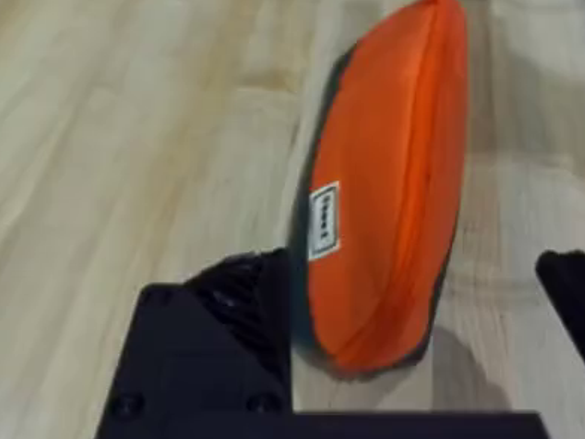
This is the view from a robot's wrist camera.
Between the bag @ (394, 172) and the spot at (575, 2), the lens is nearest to the bag @ (394, 172).
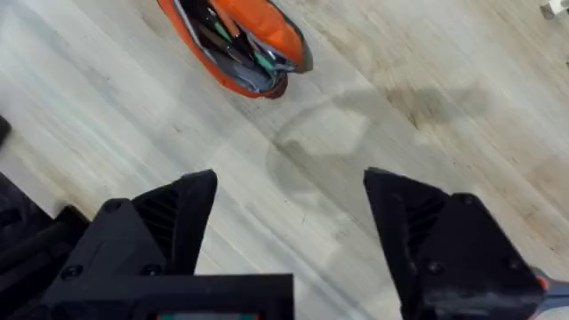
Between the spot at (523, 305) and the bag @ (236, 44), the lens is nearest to the spot at (523, 305).
